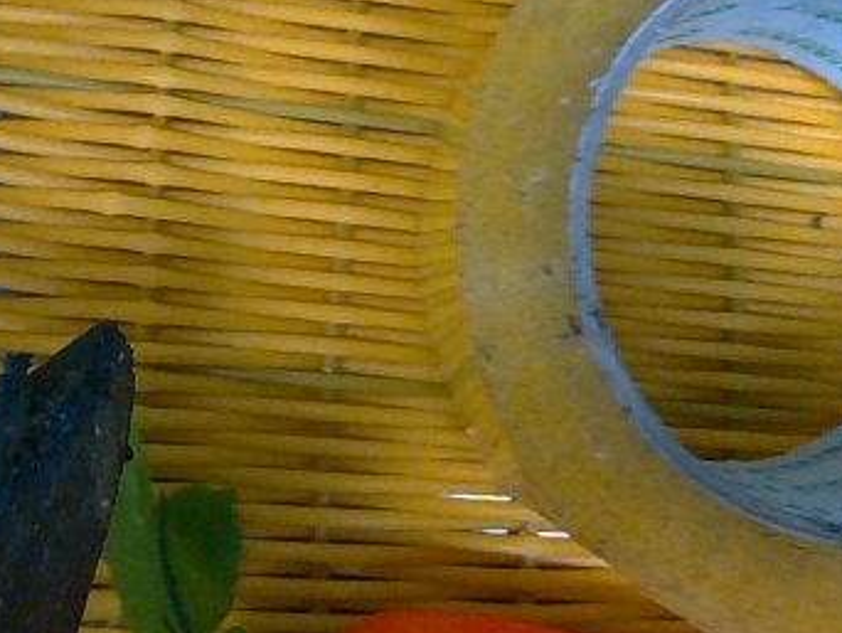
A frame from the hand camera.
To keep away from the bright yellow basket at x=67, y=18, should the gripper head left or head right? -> right
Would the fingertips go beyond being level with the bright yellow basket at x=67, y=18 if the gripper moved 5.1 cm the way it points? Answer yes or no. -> no
